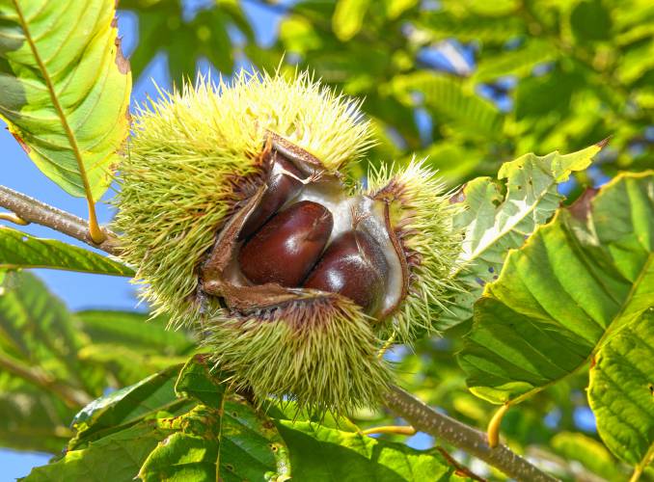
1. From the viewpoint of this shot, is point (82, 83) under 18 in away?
yes
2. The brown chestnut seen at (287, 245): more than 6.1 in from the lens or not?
yes
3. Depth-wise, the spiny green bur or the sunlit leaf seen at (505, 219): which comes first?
The spiny green bur is closer.
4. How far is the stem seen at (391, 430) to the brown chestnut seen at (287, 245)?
About 3.0 in, straight-line.
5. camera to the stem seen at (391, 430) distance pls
It's 13.2 in away.
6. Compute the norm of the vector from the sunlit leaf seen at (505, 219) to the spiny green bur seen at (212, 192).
~3.9 in
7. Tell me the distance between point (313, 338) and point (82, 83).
Just about 3.8 in.
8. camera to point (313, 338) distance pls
Looks like 11.2 in.
